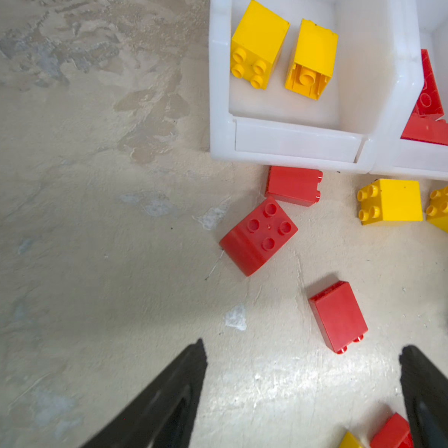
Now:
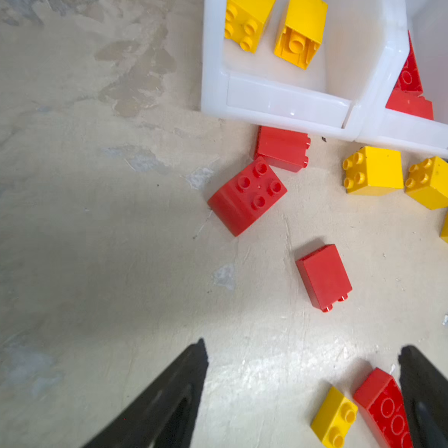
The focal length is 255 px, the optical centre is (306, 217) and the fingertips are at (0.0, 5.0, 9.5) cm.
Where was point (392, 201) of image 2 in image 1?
[411, 230]
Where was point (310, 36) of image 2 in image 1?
[320, 71]
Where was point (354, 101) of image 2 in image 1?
[367, 135]
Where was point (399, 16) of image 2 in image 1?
[412, 47]
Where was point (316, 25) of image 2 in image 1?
[326, 58]
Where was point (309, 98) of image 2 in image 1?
[318, 136]
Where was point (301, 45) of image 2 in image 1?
[312, 78]
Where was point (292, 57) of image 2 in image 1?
[304, 89]
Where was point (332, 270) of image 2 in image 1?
[346, 310]
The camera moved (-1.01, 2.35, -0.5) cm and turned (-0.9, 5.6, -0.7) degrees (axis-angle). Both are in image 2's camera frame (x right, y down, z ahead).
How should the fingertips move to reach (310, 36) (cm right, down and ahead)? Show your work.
In image 1: (320, 71)
Lens distortion: small, but non-square pixels can throw off triangulation
Estimated depth ~ 19.9 cm
Right of the camera ~ 0.3 cm
Down from the camera ~ -13.2 cm
From the fingertips = (right, down, depth) - fingertips = (0.3, -13.2, 19.9) - (0.0, 5.0, 9.5) = (0.3, -18.2, 10.4) cm
Between the fingers? no
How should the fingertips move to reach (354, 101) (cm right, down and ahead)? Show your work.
In image 1: (367, 135)
Lens distortion: small, but non-square pixels can throw off triangulation
Estimated depth ~ 18.9 cm
Right of the camera ~ 3.6 cm
Down from the camera ~ -8.1 cm
From the fingertips = (right, down, depth) - fingertips = (3.6, -8.1, 18.9) - (0.0, 5.0, 9.5) = (3.6, -13.1, 9.4) cm
Between the fingers? no
